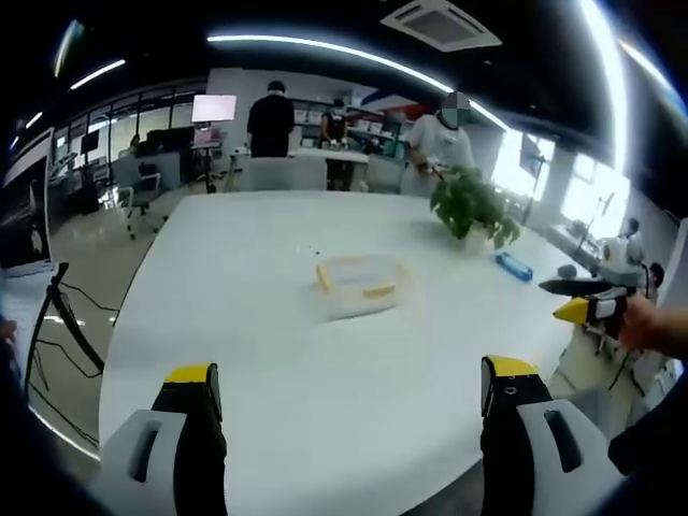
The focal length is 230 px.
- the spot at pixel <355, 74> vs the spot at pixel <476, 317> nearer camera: The spot at pixel <476, 317>.
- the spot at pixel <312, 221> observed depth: 0.78 m.
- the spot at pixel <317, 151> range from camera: 3.29 m.
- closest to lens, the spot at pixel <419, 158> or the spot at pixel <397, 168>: The spot at pixel <419, 158>.
